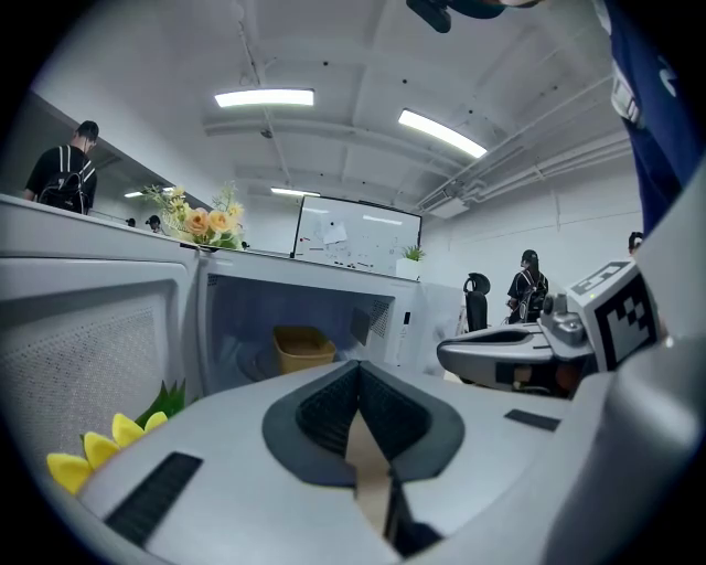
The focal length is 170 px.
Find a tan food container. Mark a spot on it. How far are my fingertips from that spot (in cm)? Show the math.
Where the fingertips would meet: pixel (366, 357), depth: about 11.0 cm
Tan food container: pixel (302, 347), depth: about 36.9 cm
Forward = object depth - fingertip depth = 36.9 - 11.0 = 25.9 cm
Right of the fingertips: about -13.1 cm
Down from the fingertips: about 10.2 cm
Distance = sqrt(forward^2 + right^2 + down^2) = sqrt(25.9^2 + (-13.1)^2 + 10.2^2) = 30.8 cm
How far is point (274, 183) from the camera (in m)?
3.760
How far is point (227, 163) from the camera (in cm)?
277.6
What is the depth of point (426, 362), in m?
0.271
